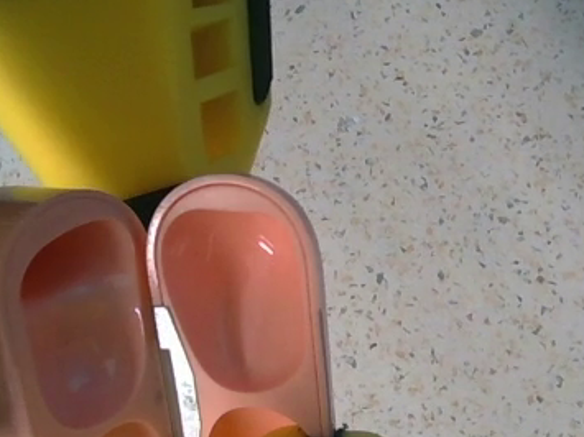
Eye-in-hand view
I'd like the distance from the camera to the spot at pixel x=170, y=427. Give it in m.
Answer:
It's 0.10 metres away.
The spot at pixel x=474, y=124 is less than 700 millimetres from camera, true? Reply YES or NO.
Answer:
YES
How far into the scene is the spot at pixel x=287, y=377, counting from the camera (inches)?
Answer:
It's 3 inches away.
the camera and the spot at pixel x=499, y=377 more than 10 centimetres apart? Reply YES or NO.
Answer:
YES
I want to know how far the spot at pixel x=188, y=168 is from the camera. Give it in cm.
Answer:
Looks like 10 centimetres.
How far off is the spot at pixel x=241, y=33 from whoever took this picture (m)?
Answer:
It's 0.11 metres away.
